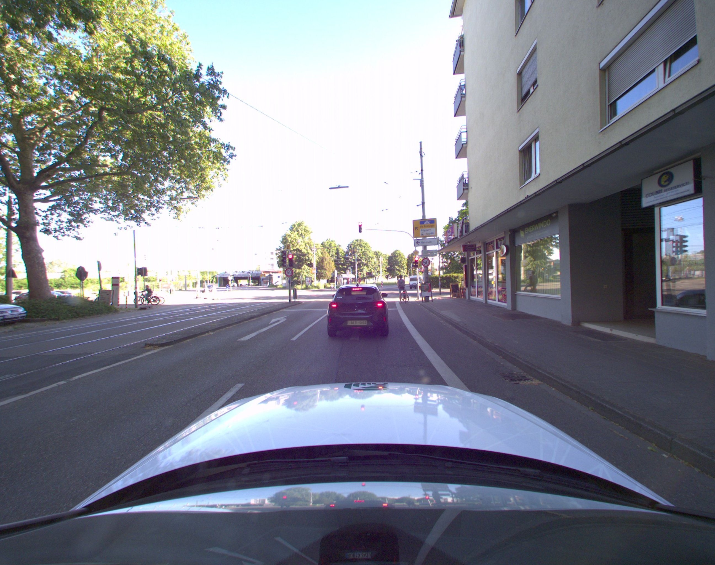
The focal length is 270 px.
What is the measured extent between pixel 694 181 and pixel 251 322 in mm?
11482

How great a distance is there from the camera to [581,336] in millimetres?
5836

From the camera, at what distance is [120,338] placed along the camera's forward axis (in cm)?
762

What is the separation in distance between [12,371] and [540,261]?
13.8m

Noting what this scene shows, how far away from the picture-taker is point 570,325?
6934mm

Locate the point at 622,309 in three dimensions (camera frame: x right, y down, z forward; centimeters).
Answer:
(695, 74, 714)

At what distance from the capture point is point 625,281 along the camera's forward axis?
7.13 metres

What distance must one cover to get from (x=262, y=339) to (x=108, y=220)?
25.8 meters

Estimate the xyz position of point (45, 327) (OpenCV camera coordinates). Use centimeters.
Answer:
(-1355, 195, 1143)

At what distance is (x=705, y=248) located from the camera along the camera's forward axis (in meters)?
4.01

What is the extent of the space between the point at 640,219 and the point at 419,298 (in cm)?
1464

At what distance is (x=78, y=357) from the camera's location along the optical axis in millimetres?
5642

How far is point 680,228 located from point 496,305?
811 centimetres

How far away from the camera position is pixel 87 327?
400 inches

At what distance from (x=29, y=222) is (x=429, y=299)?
23.5 metres

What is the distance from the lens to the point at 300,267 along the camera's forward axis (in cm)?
6234

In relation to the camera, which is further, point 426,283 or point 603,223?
point 426,283

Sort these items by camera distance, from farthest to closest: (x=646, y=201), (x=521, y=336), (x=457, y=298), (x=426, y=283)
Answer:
1. (x=426, y=283)
2. (x=457, y=298)
3. (x=521, y=336)
4. (x=646, y=201)

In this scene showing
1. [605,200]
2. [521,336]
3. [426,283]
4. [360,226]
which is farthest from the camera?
[426,283]

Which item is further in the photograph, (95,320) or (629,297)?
(95,320)

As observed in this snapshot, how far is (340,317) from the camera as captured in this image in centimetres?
712

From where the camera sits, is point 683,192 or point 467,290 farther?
point 467,290

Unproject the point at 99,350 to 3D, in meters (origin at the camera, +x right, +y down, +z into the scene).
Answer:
(-6.15, 1.61, 6.26)
